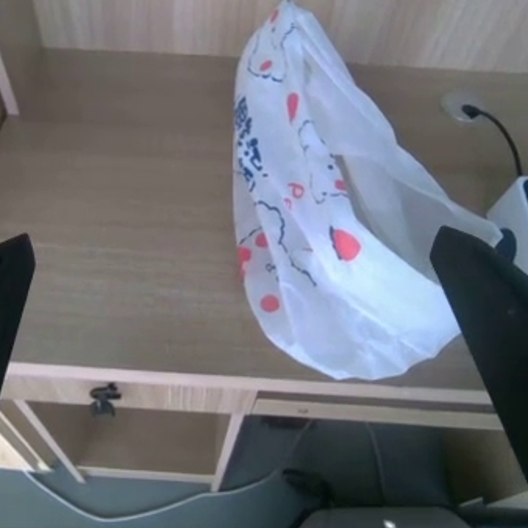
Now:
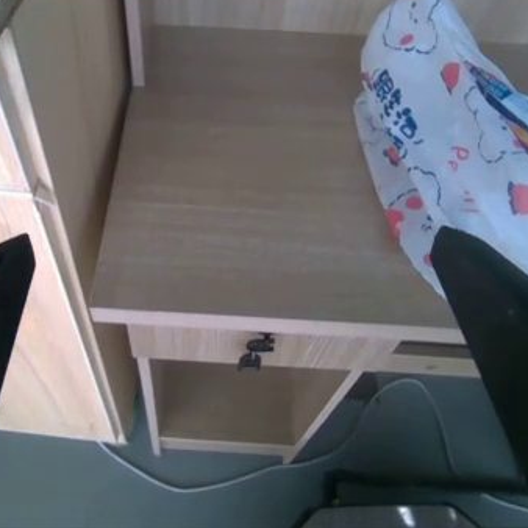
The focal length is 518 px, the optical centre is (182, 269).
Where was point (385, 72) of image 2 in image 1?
[243, 99]
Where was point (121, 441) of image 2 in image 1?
[43, 468]
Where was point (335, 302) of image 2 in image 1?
[173, 348]
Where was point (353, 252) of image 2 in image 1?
[203, 293]
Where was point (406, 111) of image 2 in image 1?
[254, 142]
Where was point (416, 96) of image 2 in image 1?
[266, 126]
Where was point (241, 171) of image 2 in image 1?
[102, 205]
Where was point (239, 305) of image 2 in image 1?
[71, 352]
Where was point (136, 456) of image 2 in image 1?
[60, 484]
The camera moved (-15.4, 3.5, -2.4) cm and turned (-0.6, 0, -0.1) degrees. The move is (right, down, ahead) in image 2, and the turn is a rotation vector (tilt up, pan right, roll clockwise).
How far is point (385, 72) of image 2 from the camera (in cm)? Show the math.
In image 1: (243, 99)
Lens distortion: small
With the camera's turn undone = (243, 99) rotated by (0.6, 0, 0.1) degrees = (244, 93)
Disparity in x = 244 - 385 = -141 px
Pixels from centre = 244 - 182 = 62 px
Depth = (focal length * move right - pixels from centre * move ahead) / disparity = (518 * (-15.4) - 62 * (-2.4)) / (-141) = (-7977.2 - (-148.8)) / (-141) = -7828.4 / (-141) = 55.5 cm
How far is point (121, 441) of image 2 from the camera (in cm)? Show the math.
In image 1: (43, 468)
Lens distortion: small
With the camera's turn undone = (43, 468) rotated by (0.6, 0, 0.1) degrees = (43, 462)
Disparity in x = 43 - 121 = -78 px
Pixels from centre = 43 - 182 = -139 px
Depth = (focal length * move right - pixels from centre * move ahead) / disparity = (518 * (-15.4) - (-139) * (-2.4)) / (-78) = (-7977.2 - 333.6) / (-78) = -8310.8 / (-78) = 106.5 cm
